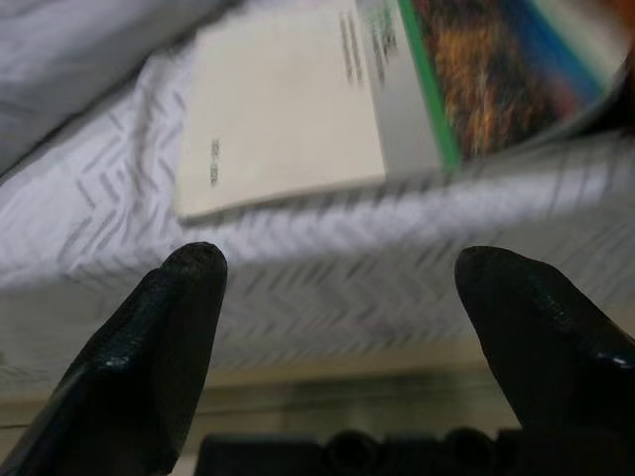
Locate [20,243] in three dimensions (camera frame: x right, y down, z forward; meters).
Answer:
(-0.221, 0.008, 0.297)

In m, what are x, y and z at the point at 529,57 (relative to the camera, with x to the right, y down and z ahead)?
(0.145, -0.119, 0.268)

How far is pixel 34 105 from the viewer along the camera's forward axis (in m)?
0.30

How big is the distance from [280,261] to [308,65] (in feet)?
0.57

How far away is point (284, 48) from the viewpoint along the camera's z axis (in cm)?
35.1

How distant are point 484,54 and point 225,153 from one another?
19.8 cm

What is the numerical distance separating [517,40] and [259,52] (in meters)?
0.21

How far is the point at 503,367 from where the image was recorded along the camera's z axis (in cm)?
8.1

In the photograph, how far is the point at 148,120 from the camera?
0.33 meters

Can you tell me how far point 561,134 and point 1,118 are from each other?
0.39m

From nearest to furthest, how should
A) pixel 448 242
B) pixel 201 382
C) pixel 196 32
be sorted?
pixel 201 382
pixel 448 242
pixel 196 32

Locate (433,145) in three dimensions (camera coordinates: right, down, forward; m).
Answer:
(0.076, -0.057, 0.259)

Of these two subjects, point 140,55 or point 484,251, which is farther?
point 140,55

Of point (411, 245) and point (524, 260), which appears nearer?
point (524, 260)

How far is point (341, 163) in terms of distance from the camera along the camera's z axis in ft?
0.88

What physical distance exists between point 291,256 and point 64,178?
20.3 cm

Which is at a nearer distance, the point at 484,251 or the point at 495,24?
the point at 484,251

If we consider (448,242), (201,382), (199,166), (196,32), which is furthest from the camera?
(196,32)

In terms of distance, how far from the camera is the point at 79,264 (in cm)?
28.0

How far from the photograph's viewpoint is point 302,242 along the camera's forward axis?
0.25 meters

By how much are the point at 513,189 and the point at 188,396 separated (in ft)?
0.73

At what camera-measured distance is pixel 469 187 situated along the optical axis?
0.794 feet

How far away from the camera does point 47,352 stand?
13.94 inches
